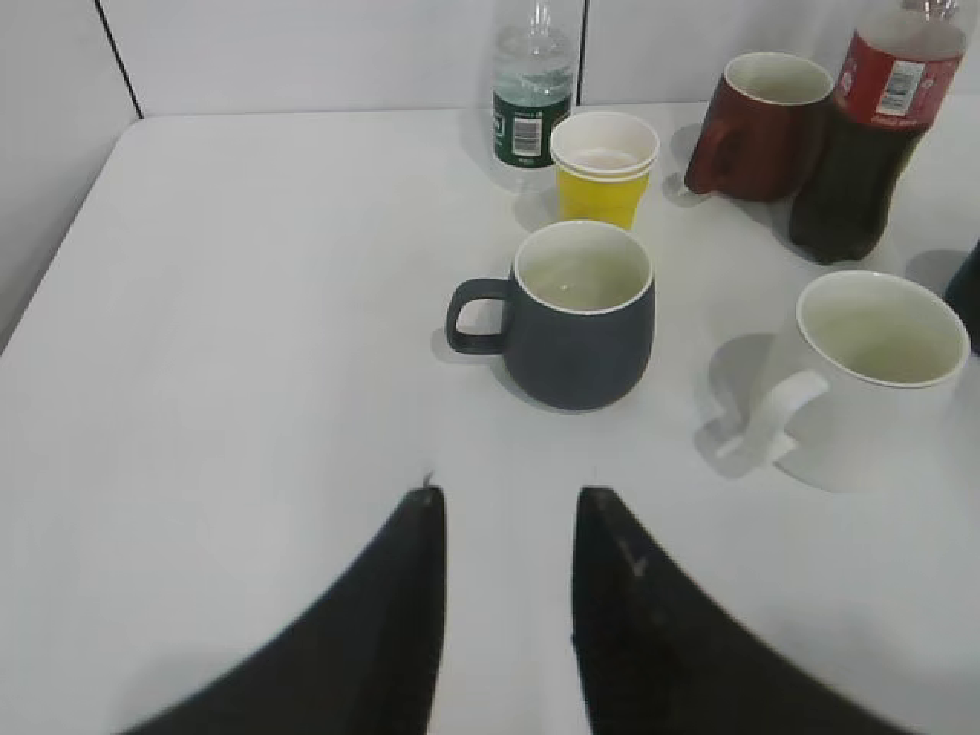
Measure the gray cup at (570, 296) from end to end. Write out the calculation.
Real span ≈ 10.8 cm
Edge pixels: (516, 385), (615, 225)
Span in pixels = √((615 - 516)² + (385 - 225)²) = 188 px
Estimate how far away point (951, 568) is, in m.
0.37
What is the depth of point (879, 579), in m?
0.36
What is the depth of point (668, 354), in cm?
46.9
